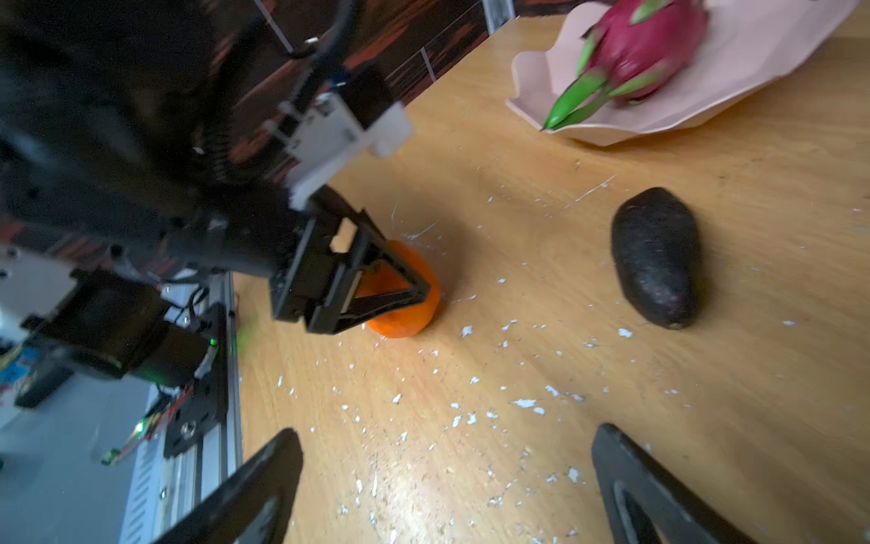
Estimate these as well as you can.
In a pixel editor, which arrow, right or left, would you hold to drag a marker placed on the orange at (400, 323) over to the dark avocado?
right
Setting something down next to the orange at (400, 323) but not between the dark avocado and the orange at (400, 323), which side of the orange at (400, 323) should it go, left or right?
left
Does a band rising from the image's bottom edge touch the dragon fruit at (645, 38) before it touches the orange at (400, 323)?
no
